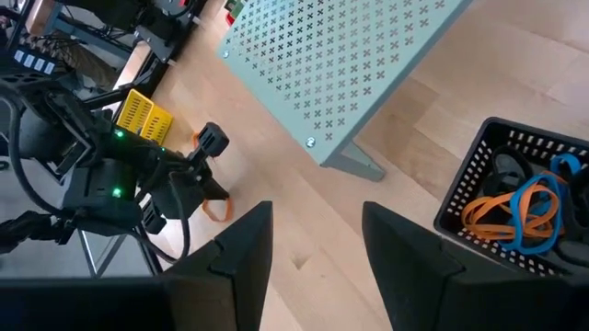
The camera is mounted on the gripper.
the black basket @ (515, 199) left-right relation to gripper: right
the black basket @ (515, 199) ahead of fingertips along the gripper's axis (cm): 12.4
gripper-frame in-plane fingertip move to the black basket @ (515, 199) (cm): 17.3 to the right, 5.8 down
